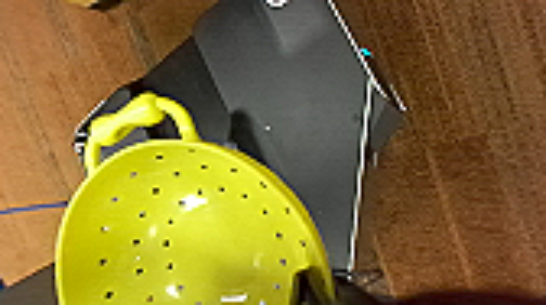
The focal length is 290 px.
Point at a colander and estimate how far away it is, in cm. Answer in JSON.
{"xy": [190, 231], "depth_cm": 16.0}
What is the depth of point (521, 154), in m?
0.631
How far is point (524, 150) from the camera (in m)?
0.628
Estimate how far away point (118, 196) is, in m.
0.148
